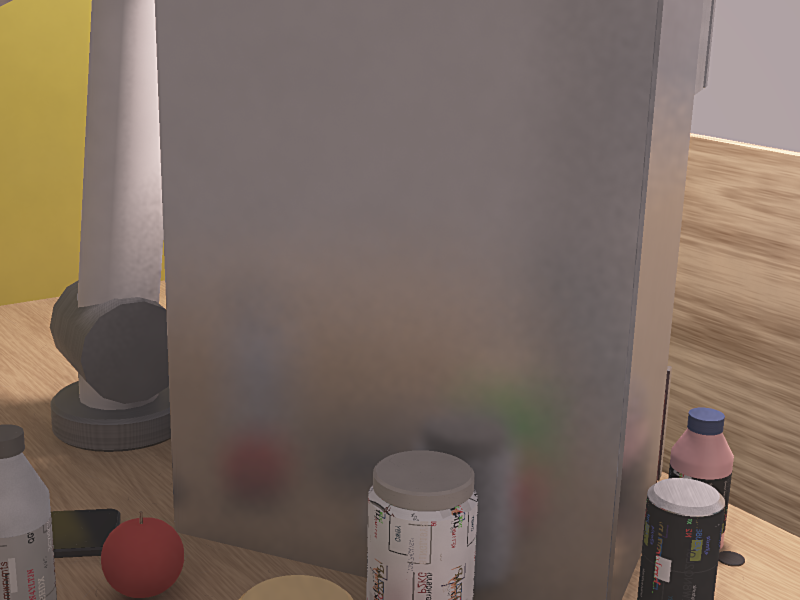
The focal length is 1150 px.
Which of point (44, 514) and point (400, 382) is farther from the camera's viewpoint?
point (400, 382)

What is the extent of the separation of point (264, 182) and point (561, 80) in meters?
0.24

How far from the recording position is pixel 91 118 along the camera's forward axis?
110.9cm

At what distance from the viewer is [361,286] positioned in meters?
0.87

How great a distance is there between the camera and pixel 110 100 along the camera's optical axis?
3.584 feet

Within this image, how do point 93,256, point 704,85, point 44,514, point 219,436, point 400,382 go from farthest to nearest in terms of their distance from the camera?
point 93,256 → point 704,85 → point 219,436 → point 400,382 → point 44,514

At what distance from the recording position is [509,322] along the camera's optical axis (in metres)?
0.83

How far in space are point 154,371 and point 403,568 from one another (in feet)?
1.45

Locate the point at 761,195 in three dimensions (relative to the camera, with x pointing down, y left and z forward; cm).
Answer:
(-12.2, -42.1, 133.7)

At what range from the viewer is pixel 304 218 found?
2.857 feet

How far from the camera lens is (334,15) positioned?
818 millimetres

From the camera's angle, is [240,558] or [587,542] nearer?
[587,542]

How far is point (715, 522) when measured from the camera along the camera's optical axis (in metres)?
0.78

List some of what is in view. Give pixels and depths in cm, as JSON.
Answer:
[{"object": "coin", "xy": [731, 558], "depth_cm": 97.7}]

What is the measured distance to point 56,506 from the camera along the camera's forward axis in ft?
3.42

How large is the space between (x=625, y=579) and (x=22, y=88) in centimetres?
106.5

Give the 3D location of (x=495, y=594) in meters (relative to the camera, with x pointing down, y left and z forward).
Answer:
(0.230, -0.074, 0.894)

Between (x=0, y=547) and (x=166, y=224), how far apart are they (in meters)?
0.28
